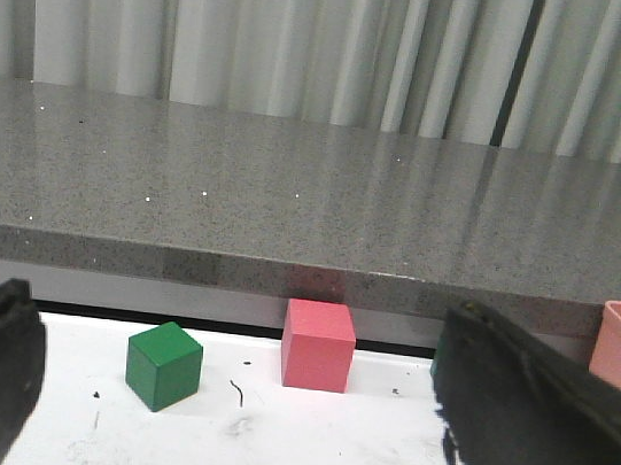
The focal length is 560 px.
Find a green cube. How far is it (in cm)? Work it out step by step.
Position in the image: (165, 356)
Edges: (126, 381), (201, 348)
Size in pixels = sqrt((201 - 126)**2 + (381 - 348)**2) = 82 px
Real size ~ 7.6 cm
Distance = focal length * real size / size in pixels = 560 * 7.6 / 82 = 51.9 cm
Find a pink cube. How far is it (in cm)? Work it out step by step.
Position in the image: (318, 339)
Edges: (313, 388), (323, 302)
Size in pixels = sqrt((323 - 313)**2 + (388 - 302)**2) = 87 px
Real size ~ 8.1 cm
Distance = focal length * real size / size in pixels = 560 * 8.1 / 87 = 52.1 cm
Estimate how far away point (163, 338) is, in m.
0.495
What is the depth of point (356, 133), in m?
1.097
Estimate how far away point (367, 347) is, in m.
0.606
